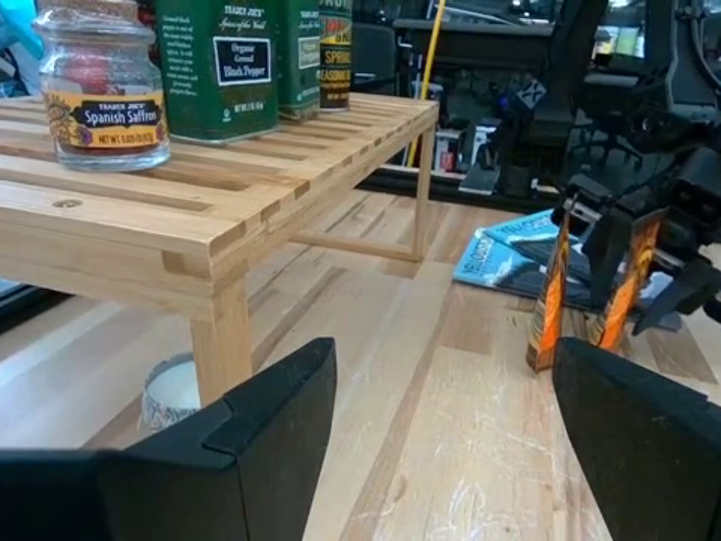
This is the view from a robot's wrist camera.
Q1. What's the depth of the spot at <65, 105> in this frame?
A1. I'd estimate 18.3 centimeters.

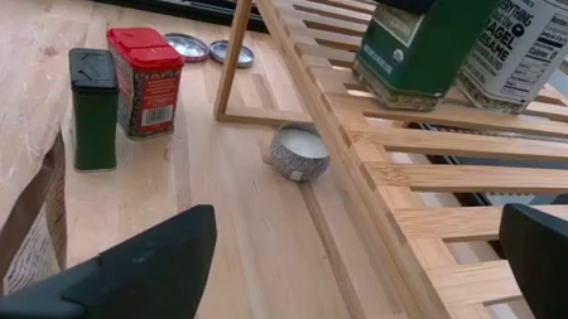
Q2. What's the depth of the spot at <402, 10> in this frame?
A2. I'd estimate 20.2 centimeters.

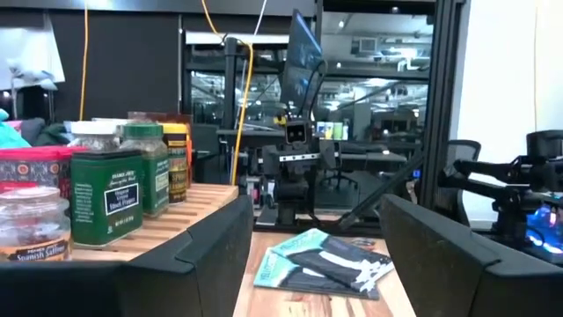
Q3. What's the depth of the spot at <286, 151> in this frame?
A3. I'd estimate 61.7 centimeters.

